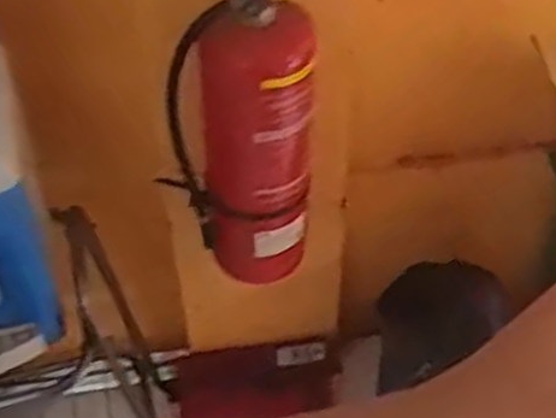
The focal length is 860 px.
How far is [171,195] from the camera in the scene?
1.387 m

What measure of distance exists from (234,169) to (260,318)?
513 millimetres

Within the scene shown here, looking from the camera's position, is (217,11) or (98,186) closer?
(217,11)

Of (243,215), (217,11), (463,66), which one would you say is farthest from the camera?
(463,66)

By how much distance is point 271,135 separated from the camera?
44.08 inches

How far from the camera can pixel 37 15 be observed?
1119 mm

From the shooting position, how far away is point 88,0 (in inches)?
44.88

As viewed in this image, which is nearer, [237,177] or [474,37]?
[237,177]

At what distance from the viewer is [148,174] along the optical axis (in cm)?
135.9

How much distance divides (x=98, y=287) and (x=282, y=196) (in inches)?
21.88

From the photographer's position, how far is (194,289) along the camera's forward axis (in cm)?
159.3

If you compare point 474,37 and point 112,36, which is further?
point 474,37

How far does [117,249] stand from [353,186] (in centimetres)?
42.2

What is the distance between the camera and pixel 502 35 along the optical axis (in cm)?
132.7

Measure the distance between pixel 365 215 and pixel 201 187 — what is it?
378 mm

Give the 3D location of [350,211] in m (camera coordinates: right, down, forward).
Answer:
(0.128, 0.004, 1.507)

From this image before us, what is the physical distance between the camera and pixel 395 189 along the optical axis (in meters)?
1.514

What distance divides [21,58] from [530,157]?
0.853 metres

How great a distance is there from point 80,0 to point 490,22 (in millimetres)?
618

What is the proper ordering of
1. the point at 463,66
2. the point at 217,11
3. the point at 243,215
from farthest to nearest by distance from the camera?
1. the point at 463,66
2. the point at 243,215
3. the point at 217,11

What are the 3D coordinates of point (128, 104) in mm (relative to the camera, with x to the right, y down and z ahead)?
(-222, -156, 1281)

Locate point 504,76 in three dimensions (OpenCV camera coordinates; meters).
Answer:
(0.373, -0.217, 1.379)

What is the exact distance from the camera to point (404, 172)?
58.96 inches
